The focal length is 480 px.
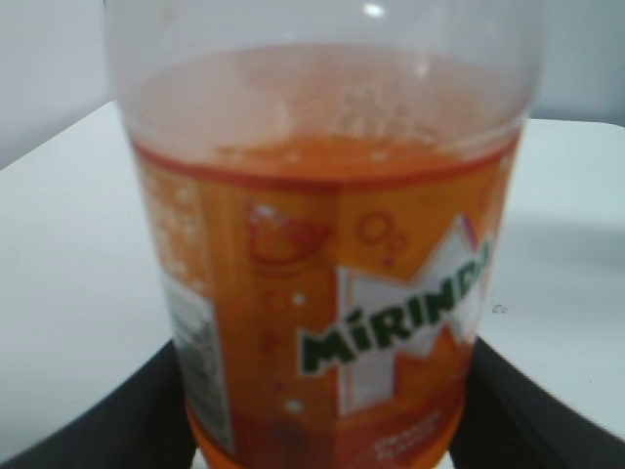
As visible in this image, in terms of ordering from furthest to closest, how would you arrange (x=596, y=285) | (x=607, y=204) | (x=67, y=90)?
(x=67, y=90)
(x=607, y=204)
(x=596, y=285)

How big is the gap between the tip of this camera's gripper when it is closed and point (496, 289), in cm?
20.1

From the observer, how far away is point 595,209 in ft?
1.217

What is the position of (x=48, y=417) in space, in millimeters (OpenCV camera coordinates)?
(-115, 87, 211)

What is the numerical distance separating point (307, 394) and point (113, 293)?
0.233 m

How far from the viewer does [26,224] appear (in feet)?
1.087

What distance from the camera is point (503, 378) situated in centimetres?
9.0

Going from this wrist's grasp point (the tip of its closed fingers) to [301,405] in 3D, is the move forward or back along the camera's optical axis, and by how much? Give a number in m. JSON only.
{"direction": "back", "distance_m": 0.045}

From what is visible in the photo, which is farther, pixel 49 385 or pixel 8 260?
pixel 8 260

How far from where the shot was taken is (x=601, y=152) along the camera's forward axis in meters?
0.454

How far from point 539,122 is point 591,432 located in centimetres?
49.9

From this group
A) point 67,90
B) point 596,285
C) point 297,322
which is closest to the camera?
point 297,322

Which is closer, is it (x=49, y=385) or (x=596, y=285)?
(x=49, y=385)

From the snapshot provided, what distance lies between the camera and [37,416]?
211mm

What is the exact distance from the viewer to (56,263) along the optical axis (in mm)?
298

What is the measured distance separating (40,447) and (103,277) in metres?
0.232

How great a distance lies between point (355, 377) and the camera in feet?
0.244

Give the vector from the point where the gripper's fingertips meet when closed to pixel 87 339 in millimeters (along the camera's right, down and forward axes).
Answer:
(-118, 27, 129)

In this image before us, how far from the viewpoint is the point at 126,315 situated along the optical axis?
0.264 m

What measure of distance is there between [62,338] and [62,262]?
6.7 cm

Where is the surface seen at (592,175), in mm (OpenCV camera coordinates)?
(240, -37, 416)

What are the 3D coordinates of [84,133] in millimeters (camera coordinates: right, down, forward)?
(-215, -80, 457)

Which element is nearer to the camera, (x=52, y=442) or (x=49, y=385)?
(x=52, y=442)

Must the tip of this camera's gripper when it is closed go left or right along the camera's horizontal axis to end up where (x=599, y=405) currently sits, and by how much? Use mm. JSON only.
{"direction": "right", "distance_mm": 130}

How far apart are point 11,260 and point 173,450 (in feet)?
0.852

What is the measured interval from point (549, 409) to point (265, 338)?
0.049 metres

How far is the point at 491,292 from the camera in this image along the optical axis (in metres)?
0.287
